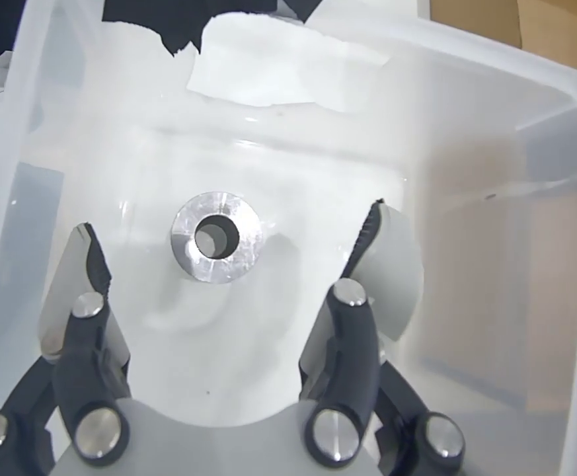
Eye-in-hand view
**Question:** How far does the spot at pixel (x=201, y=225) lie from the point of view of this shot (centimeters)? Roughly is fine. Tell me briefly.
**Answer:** About 13cm.

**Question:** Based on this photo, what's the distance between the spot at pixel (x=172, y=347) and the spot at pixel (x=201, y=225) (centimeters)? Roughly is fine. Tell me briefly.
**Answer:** About 8cm.

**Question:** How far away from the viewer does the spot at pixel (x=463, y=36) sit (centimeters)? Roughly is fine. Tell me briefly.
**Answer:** 11cm or so.

